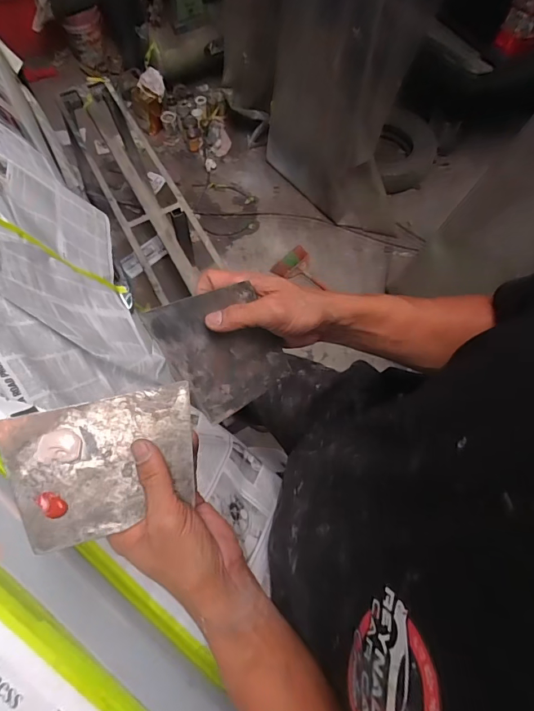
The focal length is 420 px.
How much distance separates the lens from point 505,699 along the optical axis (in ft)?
0.587

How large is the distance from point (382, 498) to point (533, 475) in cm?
10.9

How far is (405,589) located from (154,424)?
19.3cm

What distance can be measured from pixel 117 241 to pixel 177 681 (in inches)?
98.89

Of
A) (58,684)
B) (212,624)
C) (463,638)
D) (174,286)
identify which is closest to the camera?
(463,638)

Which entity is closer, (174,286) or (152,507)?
(152,507)

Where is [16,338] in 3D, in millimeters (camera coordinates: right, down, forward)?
(-296, -21, 459)

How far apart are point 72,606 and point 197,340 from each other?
0.871ft

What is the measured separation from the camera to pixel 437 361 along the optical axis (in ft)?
1.421

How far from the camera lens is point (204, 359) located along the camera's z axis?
39.4 centimetres

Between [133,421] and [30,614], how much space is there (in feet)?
0.680

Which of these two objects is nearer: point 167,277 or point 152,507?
point 152,507

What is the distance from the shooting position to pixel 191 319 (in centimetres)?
36.8

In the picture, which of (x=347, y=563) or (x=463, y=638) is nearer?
(x=463, y=638)

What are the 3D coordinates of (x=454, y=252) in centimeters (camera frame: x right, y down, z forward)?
(84.6, -48.5, 203.8)

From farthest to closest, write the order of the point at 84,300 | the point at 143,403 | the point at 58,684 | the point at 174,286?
1. the point at 174,286
2. the point at 84,300
3. the point at 58,684
4. the point at 143,403

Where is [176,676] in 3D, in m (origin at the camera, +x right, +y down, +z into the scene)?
(-0.094, 0.320, 0.423)

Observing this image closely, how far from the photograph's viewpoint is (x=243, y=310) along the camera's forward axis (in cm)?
35.3

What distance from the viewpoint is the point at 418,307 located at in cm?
41.6

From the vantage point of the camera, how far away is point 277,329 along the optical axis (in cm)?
35.9

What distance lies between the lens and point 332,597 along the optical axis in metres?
0.305

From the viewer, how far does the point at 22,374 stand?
421 mm

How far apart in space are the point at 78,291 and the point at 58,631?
57.5cm
